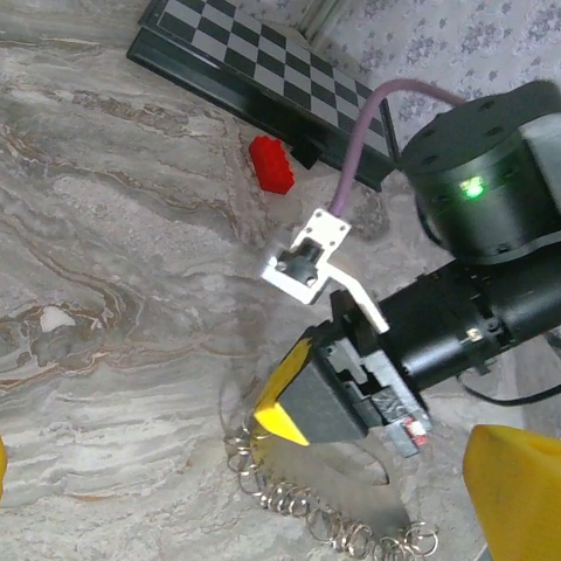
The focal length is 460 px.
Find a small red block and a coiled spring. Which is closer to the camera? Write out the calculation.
Small red block: pixel (274, 172), depth ≈ 48.0 cm
Coiled spring: pixel (352, 538), depth ≈ 31.4 cm
Comparison: 31.4 < 48.0
Closer to the camera: coiled spring
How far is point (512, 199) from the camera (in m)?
0.20
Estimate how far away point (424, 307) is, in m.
0.25
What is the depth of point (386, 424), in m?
0.24
